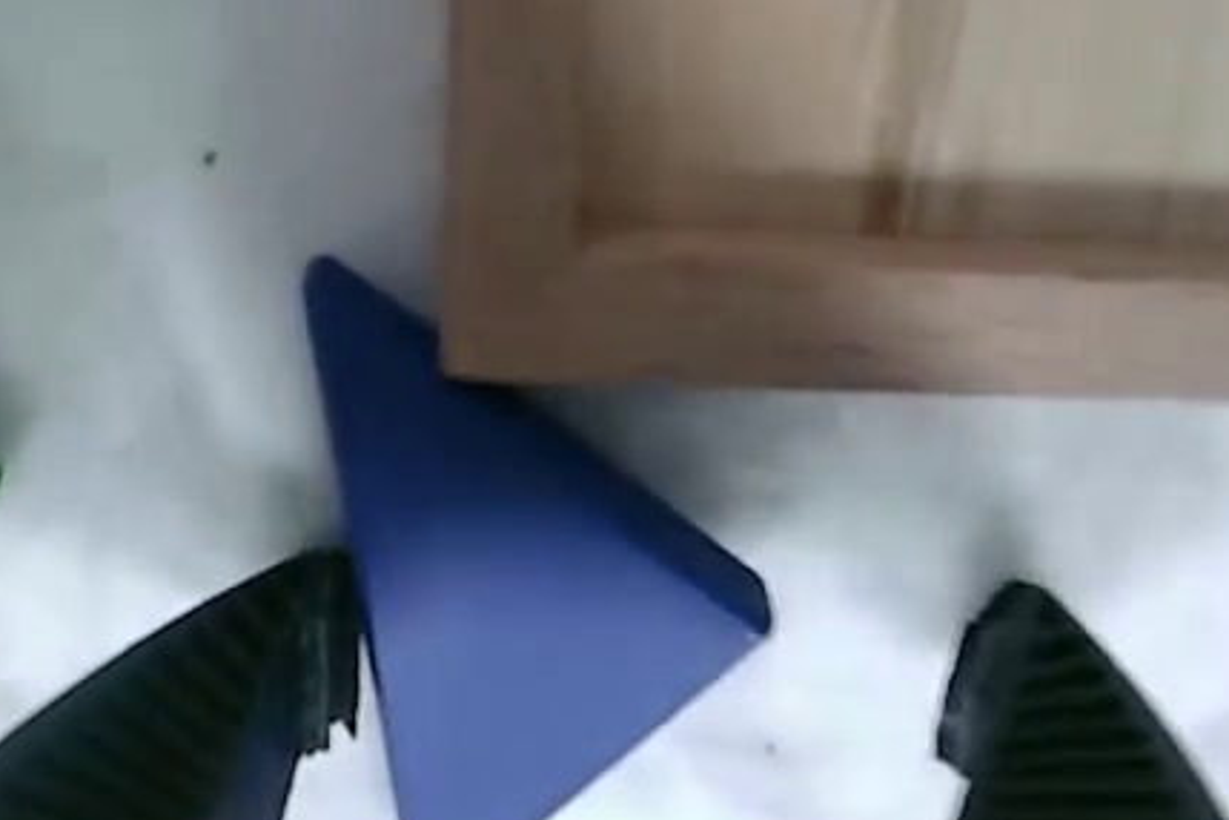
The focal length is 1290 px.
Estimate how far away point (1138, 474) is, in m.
0.102
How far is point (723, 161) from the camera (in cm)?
9.4
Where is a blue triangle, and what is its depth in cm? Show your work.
Position in the image: (548, 609)
Edges: (362, 588), (692, 527)
Apparent size = √((692 - 362)² + (588 - 527)²) = 336 px
True size ≈ 2.7 cm
Distance from the camera = focal length × true size / apparent size = 1290 × 2.7 / 336 = 10.4 cm
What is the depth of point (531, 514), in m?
0.102
